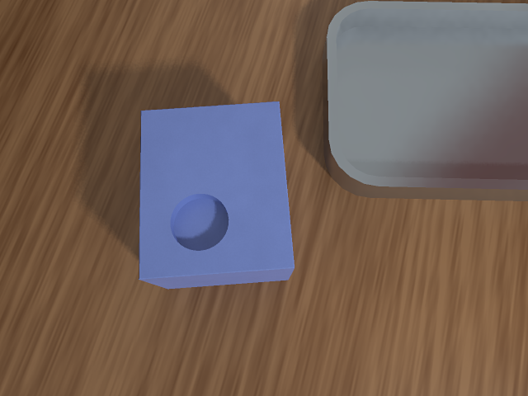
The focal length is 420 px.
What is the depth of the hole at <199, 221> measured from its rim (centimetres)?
0.9 cm
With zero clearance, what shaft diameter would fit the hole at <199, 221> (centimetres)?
3.3 cm
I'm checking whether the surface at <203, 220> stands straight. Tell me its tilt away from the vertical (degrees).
90 deg
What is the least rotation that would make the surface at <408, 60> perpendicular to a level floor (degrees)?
90 deg
